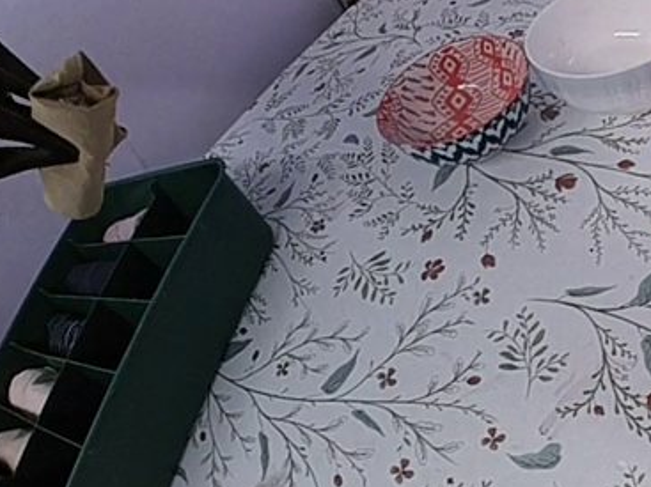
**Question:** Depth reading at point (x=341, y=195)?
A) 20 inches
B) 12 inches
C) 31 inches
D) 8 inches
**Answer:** A)

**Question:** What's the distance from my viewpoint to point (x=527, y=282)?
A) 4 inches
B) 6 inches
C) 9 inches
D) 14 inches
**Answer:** D)

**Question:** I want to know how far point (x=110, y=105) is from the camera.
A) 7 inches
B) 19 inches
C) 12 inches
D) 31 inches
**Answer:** C)

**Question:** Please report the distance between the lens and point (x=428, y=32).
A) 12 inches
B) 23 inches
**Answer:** B)

